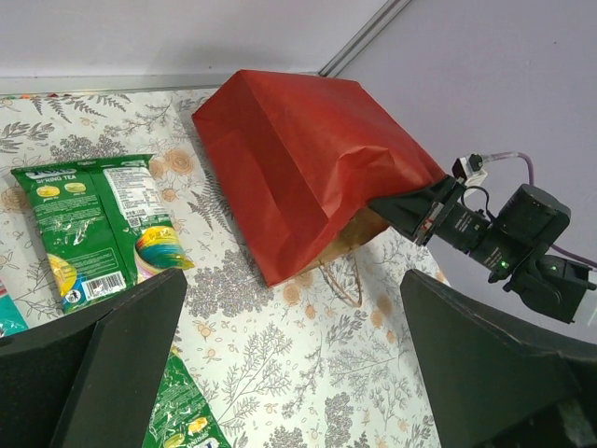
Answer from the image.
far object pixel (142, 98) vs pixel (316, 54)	Pixel (316, 54)
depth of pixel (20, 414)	6.3 cm
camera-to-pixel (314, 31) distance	69.3 cm
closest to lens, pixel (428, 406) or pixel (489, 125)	Pixel (428, 406)
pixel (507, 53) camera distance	67.2 cm
